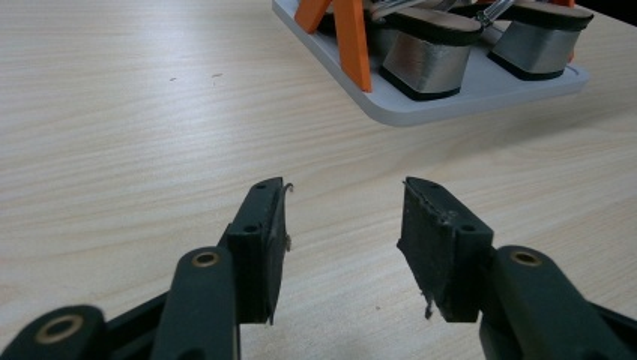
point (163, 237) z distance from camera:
15 cm
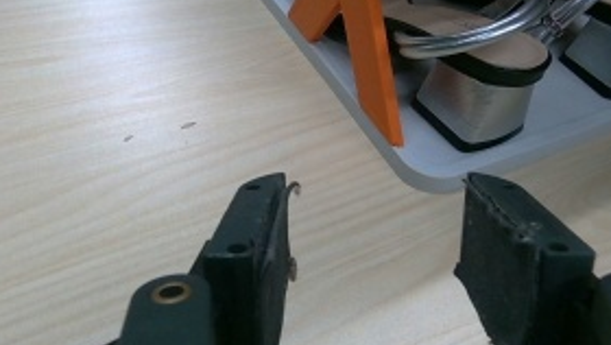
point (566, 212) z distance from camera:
24 cm
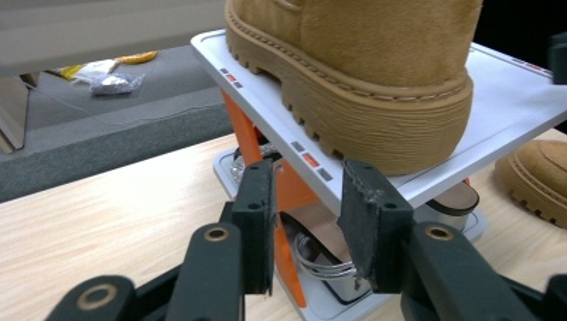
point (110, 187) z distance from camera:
38 cm
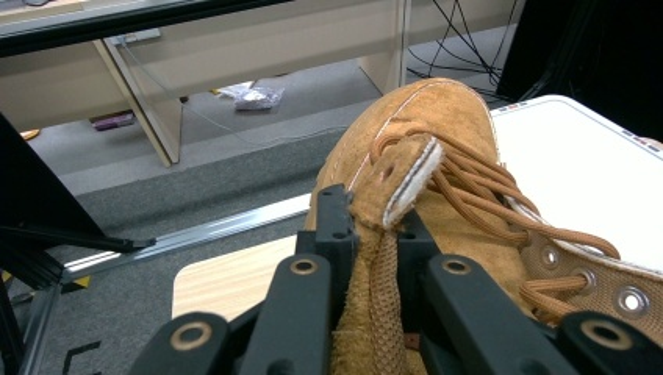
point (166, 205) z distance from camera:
151 cm
